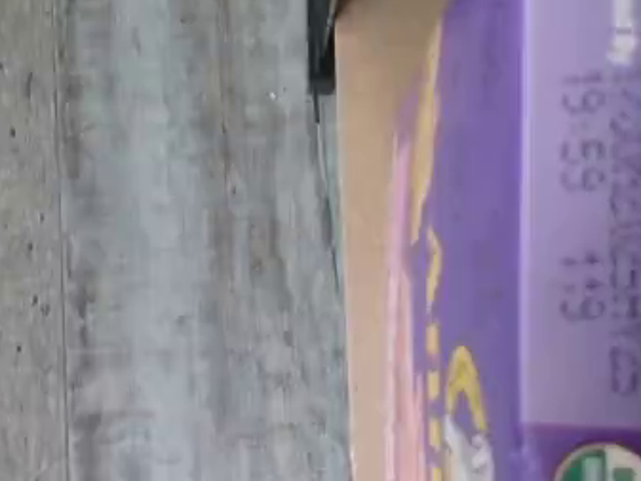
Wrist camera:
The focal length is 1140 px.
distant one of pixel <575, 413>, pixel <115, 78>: pixel <115, 78>
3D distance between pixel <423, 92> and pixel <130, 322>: 21 centimetres
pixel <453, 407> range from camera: 15 centimetres
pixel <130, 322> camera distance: 38 centimetres
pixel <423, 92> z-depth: 20 centimetres
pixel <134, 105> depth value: 38 centimetres
